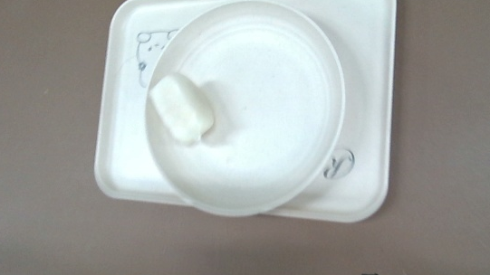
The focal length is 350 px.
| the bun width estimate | 1.6in. |
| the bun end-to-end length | 2.4in. |
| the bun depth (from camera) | 12.0in. |
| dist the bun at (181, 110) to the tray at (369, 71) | 6.5in. |
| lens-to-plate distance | 12.9in. |
